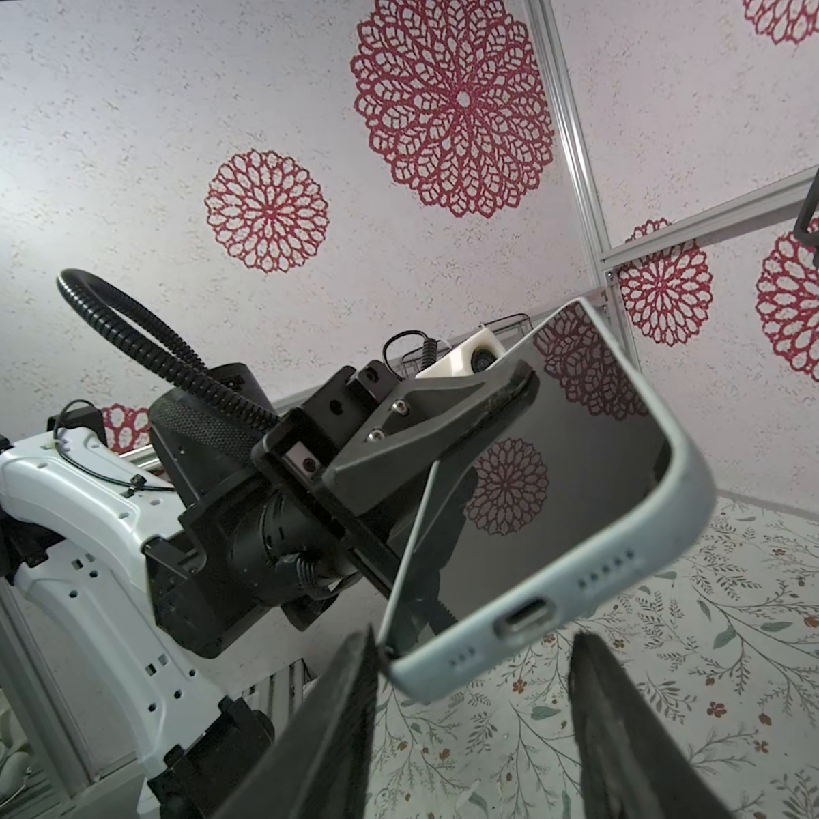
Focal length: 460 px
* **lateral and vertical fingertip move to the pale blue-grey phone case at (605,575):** 19 millimeters to the right, 34 millimeters up
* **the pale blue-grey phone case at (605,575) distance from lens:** 71 millimeters
